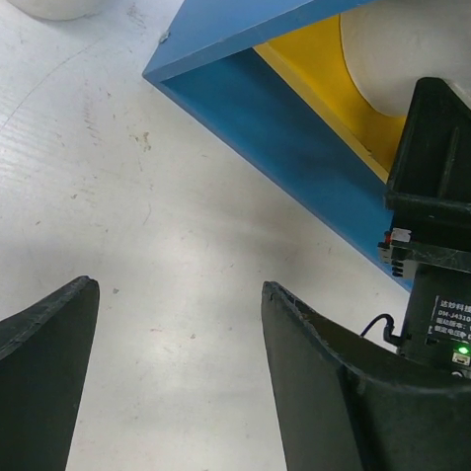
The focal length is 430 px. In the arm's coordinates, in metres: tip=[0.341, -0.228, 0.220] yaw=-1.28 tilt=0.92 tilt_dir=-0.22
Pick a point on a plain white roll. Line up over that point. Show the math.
Plain white roll: at (466, 40)
Where the gripper would land: (41, 233)
Error right in the image ≈ 0.159 m
Error up in the image ≈ 0.108 m
Image right, in the arm's axes = (cos(yaw), sin(yaw)) = (cos(-1.28), sin(-1.28)) = (0.287, -0.958)
Image up, in the arm's axes = (-sin(yaw), cos(yaw)) = (0.958, 0.287)
Move = error right × image right + error up × image up = 0.159 × (0.287, -0.958) + 0.108 × (0.958, 0.287) = (0.149, -0.121) m
Target = tip + move = (0.341, -0.228) + (0.149, -0.121) = (0.490, -0.349) m
Distance to move = √(0.149² + (-0.121)²) = 0.192 m
Already lined up (within 0.02 m)? 0.192 ≥ 0.02, so no
